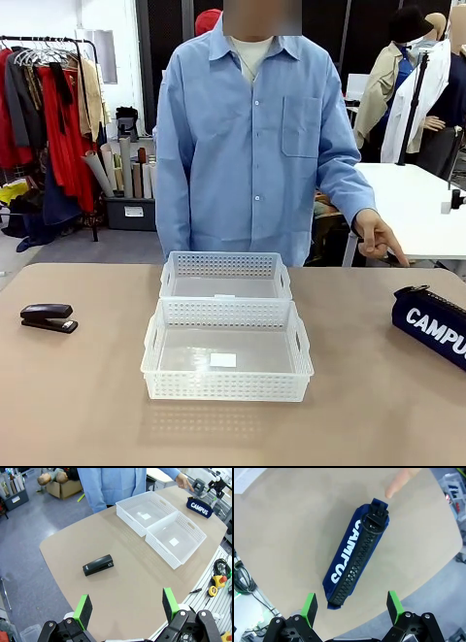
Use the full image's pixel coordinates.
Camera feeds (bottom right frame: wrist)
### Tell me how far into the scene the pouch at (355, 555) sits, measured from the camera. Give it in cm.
About 21.2 cm.

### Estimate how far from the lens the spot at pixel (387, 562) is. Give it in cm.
About 31.7 cm.

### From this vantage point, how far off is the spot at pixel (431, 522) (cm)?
About 30.0 cm.

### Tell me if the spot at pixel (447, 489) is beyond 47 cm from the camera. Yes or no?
Yes.

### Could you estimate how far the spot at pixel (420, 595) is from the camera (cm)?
About 137.4 cm.

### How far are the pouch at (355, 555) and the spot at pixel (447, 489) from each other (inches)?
About 61.5 in.

